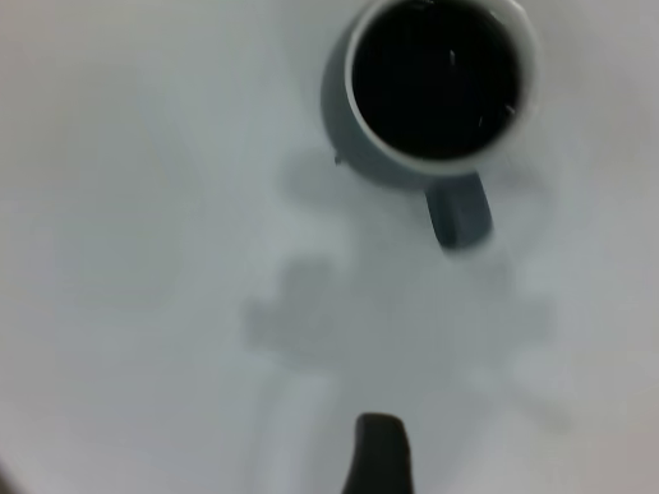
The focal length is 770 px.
Query: How far back from the lens is point x=75, y=82? No need to be exact.
Result: 16 inches
Query: Give a pixel on the cup, and its distance along the optical axis in inches.
Result: x=339, y=133, 16 inches
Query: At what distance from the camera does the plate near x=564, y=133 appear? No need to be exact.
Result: This image doesn't seem to have a plate in it.
Query: What is the distance between the camera and point x=514, y=455? No need to be exact.
Result: 17 inches
